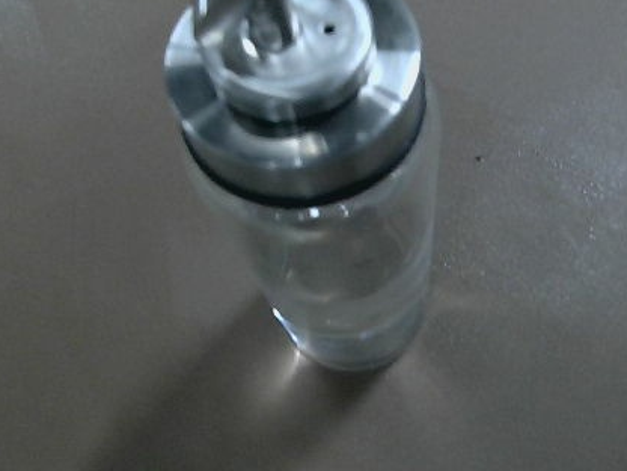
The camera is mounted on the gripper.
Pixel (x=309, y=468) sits 26.4 cm from the camera.
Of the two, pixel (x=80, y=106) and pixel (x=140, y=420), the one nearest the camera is pixel (x=140, y=420).
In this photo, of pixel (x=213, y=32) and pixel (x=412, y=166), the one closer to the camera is pixel (x=213, y=32).
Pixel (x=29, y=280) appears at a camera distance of 30.4 cm.
